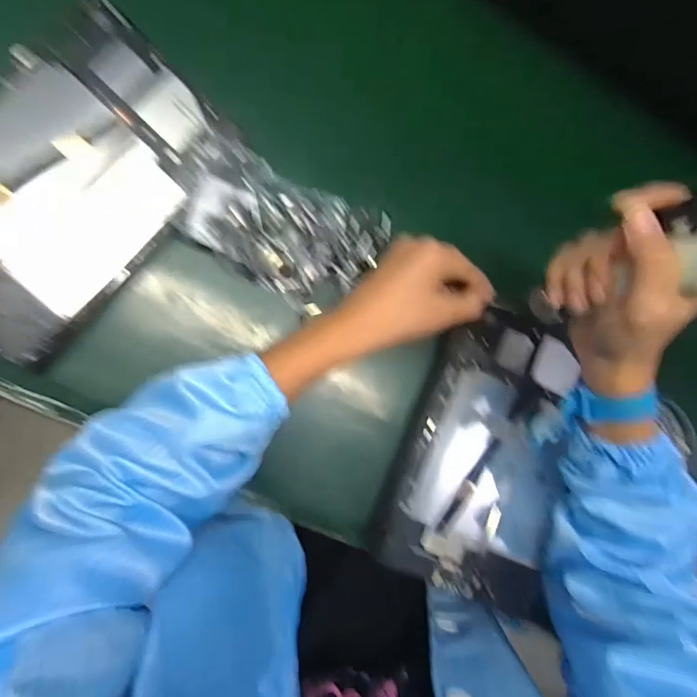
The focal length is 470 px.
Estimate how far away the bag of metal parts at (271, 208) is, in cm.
37.8
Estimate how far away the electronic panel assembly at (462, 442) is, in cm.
41.7
